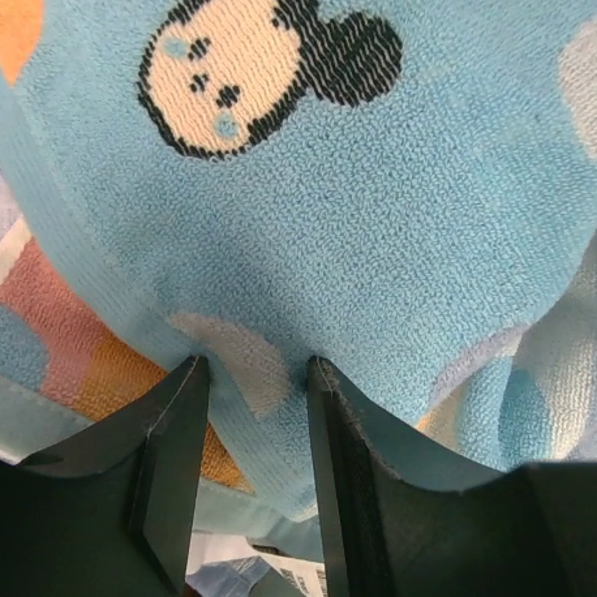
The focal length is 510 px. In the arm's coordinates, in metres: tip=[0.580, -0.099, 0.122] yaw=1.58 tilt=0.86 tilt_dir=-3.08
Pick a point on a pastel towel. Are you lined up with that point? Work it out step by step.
Pastel towel: pixel (368, 196)
Spot straight below the gripper: (255, 373)
Offset right in the image ≈ 0.029 m
Offset up in the image ≈ 0.048 m
Image right, in the arm's axes = (cos(yaw), sin(yaw)) = (cos(1.58), sin(1.58)) = (-0.009, 1.000)
Image up, in the arm's axes = (-sin(yaw), cos(yaw)) = (-1.000, -0.009)
Move = offset right × image right + offset up × image up = 0.029 × (-0.009, 1.000) + 0.048 × (-1.000, -0.009) = (-0.048, 0.029) m
New position = tip + move = (0.580, -0.099) + (-0.048, 0.029) = (0.532, -0.070) m
Distance to move = √((-0.048)² + 0.029²) = 0.056 m
Lined up (within 0.02 m)? 0.056 ≥ 0.02, so no
